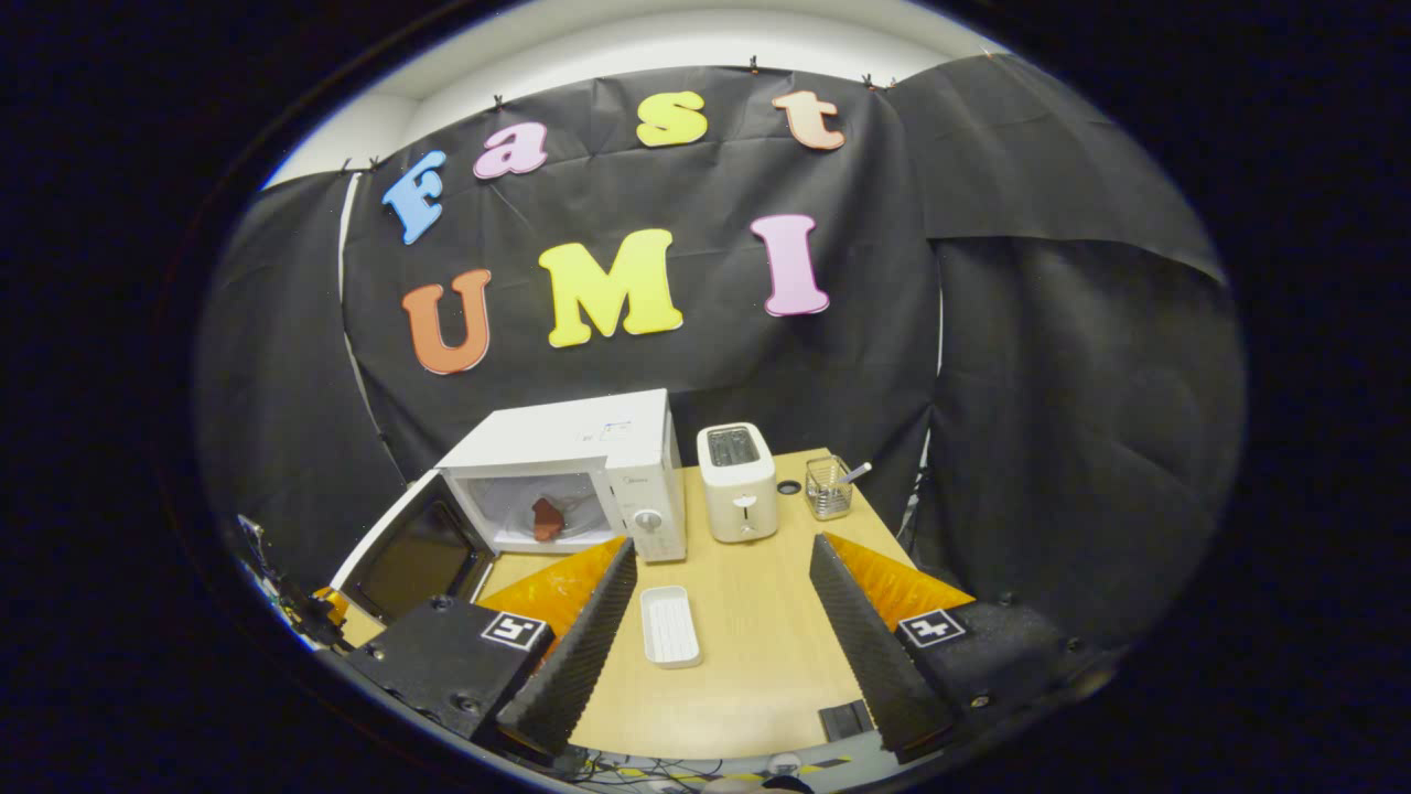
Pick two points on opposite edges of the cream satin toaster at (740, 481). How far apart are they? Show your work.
Physical size ≈ 11.7 cm
Opposite edges: (705, 488), (775, 475)
Size in pixels = √((775 − 705)² + (488 − 475)²) = 71 px
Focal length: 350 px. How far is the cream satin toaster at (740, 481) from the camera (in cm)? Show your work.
Depth = focal length × physical size / size in pixels = 350 × 11.7 / 71 = 57.7 cm
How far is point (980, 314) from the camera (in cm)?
68.5
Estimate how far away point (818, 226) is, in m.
0.77
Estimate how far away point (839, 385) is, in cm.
92.8
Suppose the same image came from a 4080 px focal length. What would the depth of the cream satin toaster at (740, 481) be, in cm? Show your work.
Depth = focal length × physical size / size in pixels = 4080 × 11.7 / 71 = 672.3 cm
